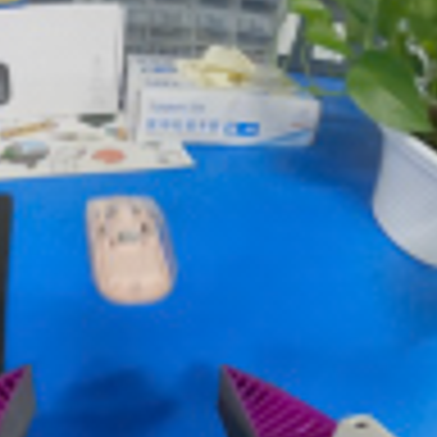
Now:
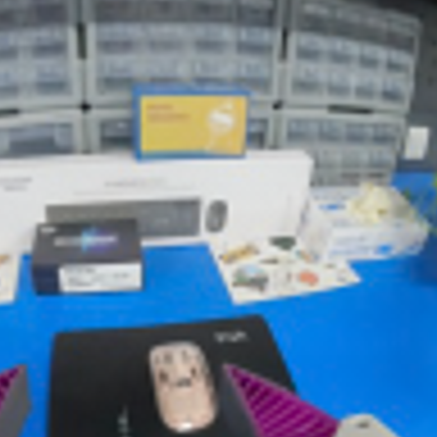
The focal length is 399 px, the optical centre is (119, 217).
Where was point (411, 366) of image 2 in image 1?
[251, 289]
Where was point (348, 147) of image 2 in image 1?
[200, 10]
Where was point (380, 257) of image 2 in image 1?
[238, 140]
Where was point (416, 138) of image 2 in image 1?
hidden
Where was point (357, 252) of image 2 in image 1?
[196, 129]
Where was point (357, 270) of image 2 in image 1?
[194, 153]
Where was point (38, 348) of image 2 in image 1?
out of view
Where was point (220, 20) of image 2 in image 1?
out of view
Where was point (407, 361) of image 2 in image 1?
[244, 280]
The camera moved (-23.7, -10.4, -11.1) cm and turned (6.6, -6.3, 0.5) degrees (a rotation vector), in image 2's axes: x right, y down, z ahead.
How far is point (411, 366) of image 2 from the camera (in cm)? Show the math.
In image 1: (251, 289)
Lens distortion: too large to triangulate
Depth by eye ≈ 36.4 cm
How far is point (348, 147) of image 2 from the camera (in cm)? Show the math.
In image 1: (200, 10)
Lens distortion: too large to triangulate
Depth by eye ≈ 60.8 cm
